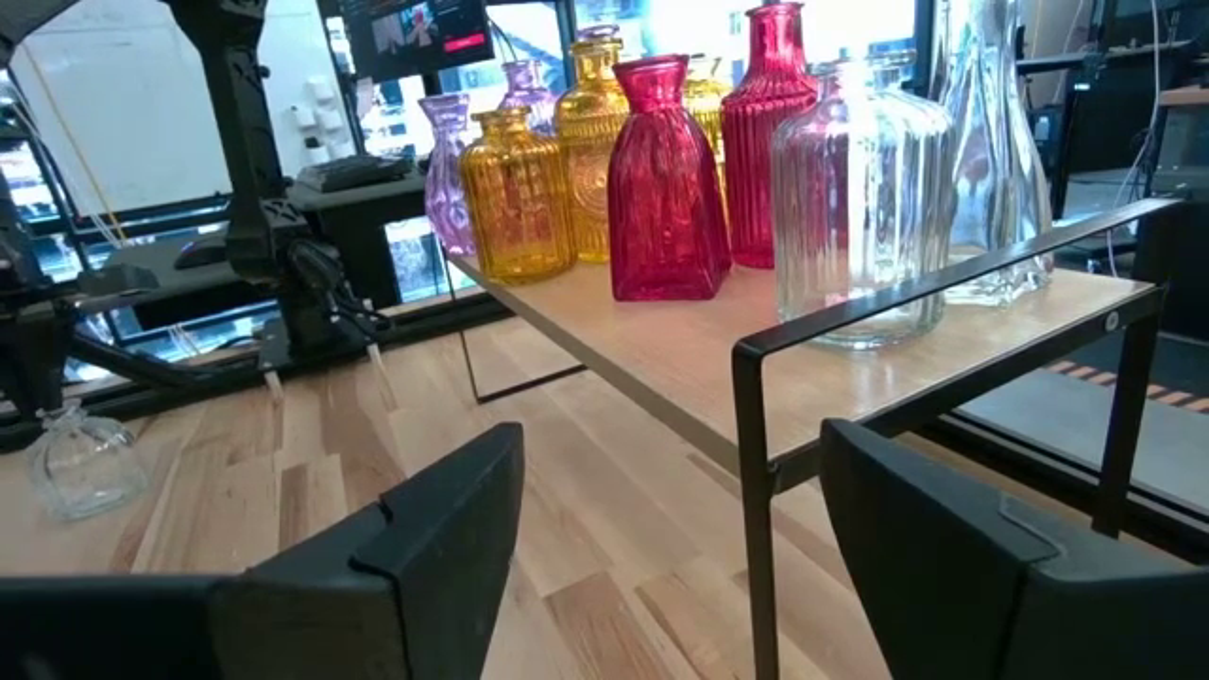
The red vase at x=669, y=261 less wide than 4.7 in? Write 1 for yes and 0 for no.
1

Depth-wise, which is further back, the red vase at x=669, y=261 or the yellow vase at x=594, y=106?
The yellow vase is deeper.

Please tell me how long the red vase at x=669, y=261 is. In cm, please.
It measures roughly 11.1 cm.

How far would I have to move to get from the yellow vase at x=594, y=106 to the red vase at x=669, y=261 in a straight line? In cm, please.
approx 12.1 cm

